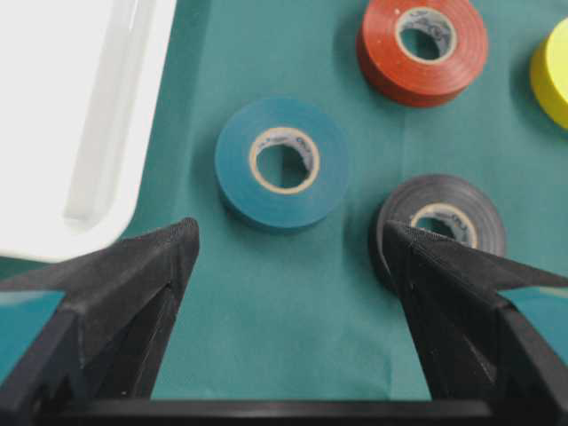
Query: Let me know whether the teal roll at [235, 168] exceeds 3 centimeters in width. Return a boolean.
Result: true
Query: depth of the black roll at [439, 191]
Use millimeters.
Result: approximately 298 millimeters
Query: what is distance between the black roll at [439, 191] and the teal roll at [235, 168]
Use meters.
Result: approximately 0.108 meters
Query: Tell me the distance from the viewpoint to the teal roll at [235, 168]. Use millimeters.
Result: approximately 289 millimeters
